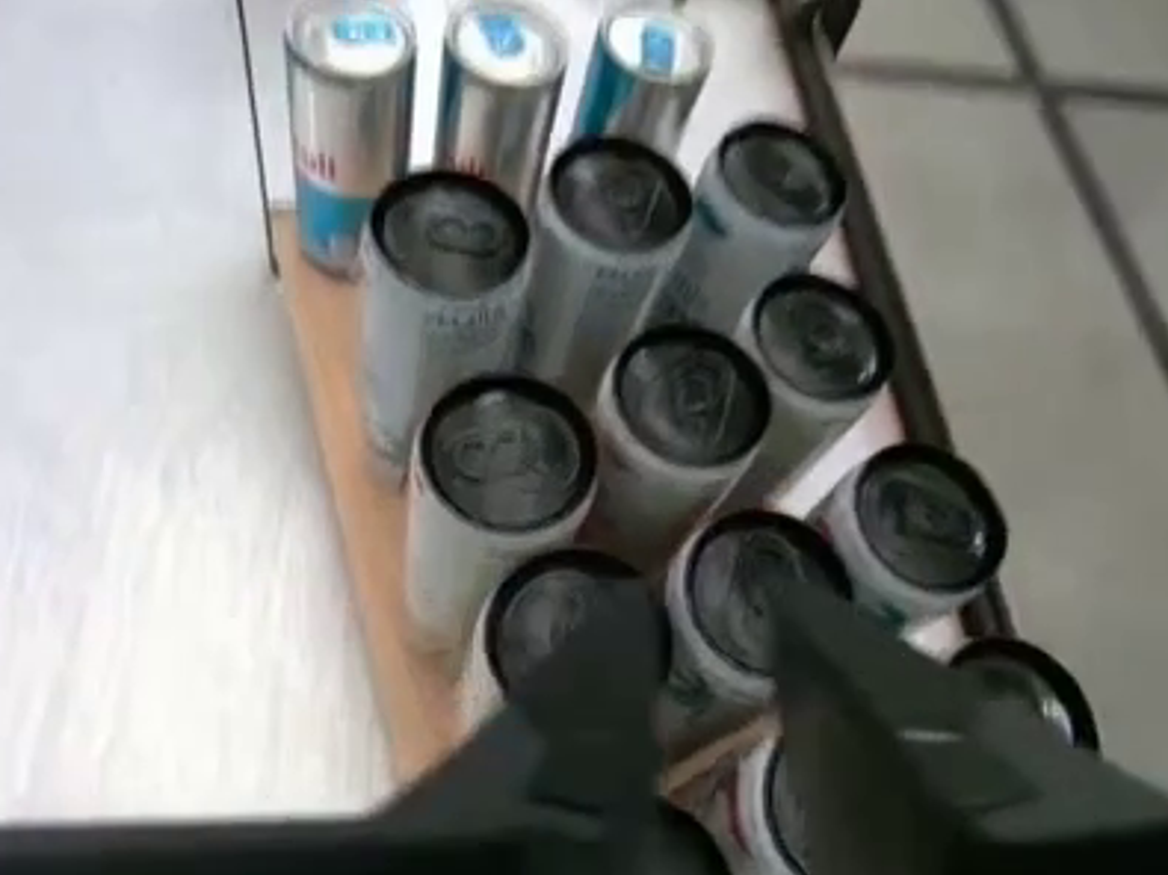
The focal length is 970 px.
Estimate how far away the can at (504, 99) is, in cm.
40.5
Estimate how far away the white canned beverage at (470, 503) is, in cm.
28.5
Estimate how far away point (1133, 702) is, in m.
1.422
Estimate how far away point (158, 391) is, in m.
0.482
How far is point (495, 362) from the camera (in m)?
0.351
